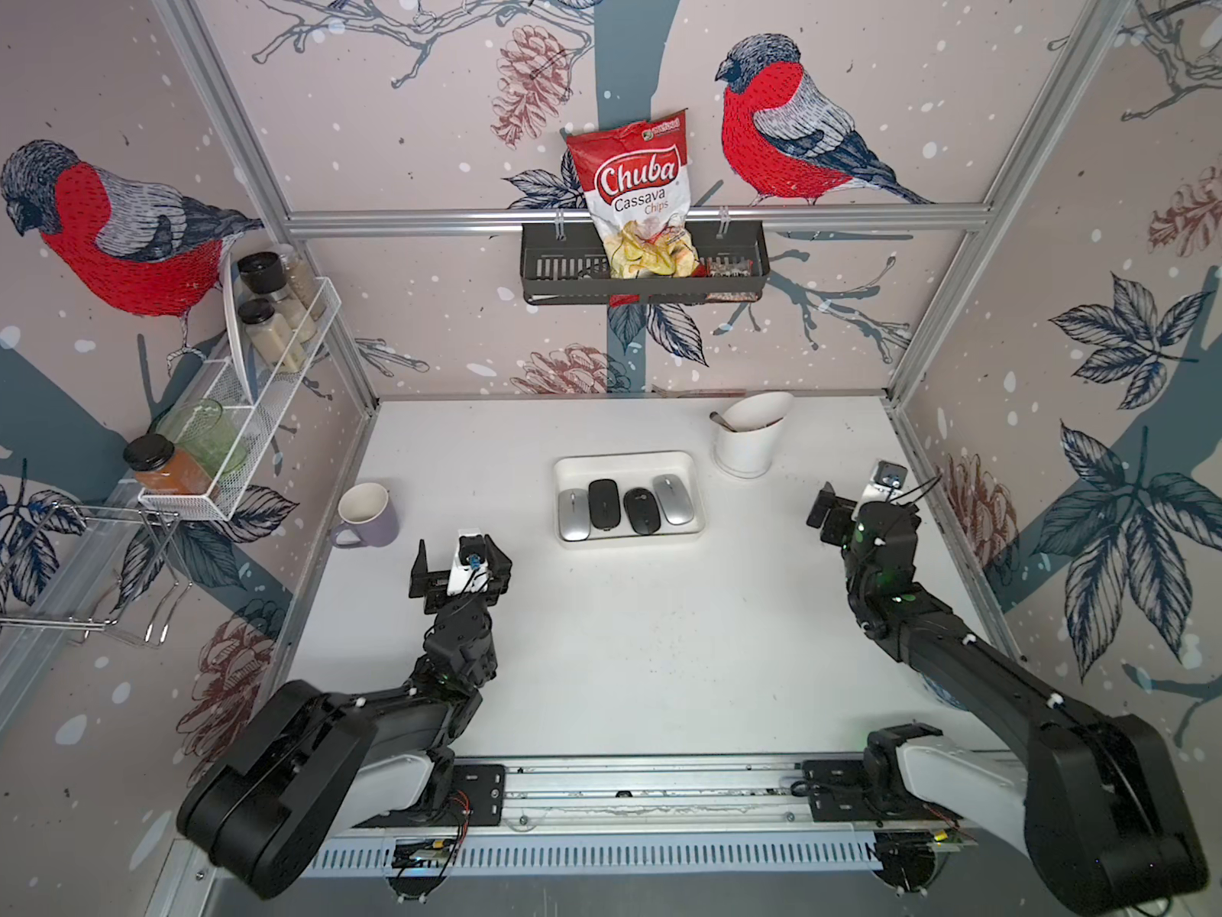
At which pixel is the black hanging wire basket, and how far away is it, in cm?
(563, 264), 95.0 cm
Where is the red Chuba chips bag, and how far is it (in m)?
(646, 233), 0.867 m
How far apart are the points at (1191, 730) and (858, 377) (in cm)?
77.3
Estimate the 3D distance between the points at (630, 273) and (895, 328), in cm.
65.6
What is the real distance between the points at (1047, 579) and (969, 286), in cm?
52.7
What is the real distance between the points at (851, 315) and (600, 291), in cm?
56.9
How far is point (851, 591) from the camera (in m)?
0.705
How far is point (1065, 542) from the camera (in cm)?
82.7
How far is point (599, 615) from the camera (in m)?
0.903
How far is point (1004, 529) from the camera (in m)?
0.954
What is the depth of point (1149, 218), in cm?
68.7
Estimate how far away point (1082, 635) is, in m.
0.805
